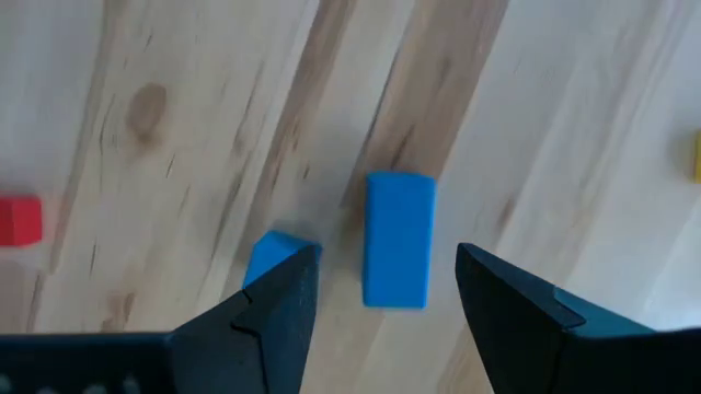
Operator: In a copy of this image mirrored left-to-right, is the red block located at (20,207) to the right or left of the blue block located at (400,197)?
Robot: right
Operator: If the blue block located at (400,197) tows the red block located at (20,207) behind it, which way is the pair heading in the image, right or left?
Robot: right
